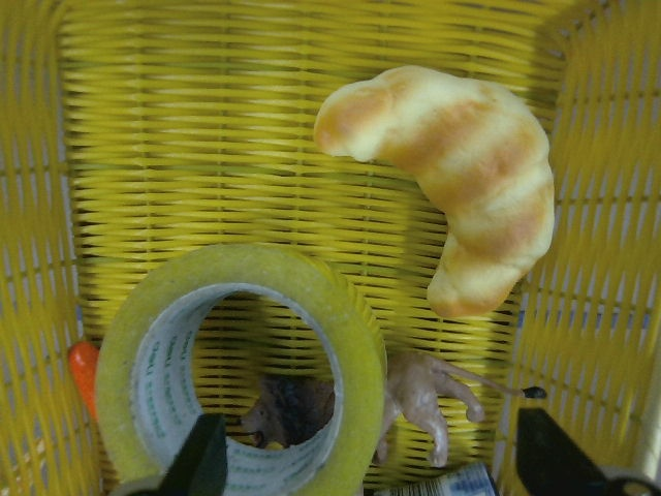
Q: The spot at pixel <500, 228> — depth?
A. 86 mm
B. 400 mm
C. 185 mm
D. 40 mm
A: C.
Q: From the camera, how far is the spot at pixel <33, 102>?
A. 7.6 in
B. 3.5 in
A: A.
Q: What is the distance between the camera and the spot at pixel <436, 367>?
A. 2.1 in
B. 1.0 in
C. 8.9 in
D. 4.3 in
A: C.
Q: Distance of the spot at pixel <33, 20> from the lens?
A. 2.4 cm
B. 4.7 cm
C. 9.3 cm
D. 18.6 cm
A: D.
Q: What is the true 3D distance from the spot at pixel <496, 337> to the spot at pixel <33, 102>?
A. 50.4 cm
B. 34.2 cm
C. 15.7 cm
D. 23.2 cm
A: D.
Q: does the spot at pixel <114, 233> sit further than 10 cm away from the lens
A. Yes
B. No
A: A.
